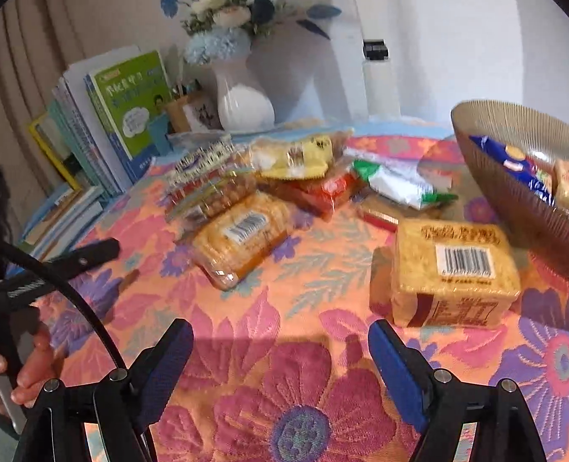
How far is the barcode located at (454,262) from me, looking through this camera? Answer in mm. Roughly is fine. Write numbers in words.
=> one hundred sixteen millimetres
In this image, which is closer: the point at (316,423) or the point at (282,40)?
=> the point at (316,423)
Please give distance of the barcode located at (454,262) from the point at (353,415). Answer in mm. Roughly is fine. Write numbers in words.
=> ninety-six millimetres
Is the point at (410,394) nearer the camera than the point at (353,415), or is it the reverse?
=> the point at (410,394)
Of the two, the point at (201,171) and the point at (264,394), which one is farther back?
=> the point at (201,171)
The point at (320,366): less than 310 millimetres from camera? Yes or no?
=> yes
how far is it the point at (410,394) to the point at (282,40)
Answer in mm. Roughly is fine. Write numbers in words.
=> four hundred eighty-one millimetres
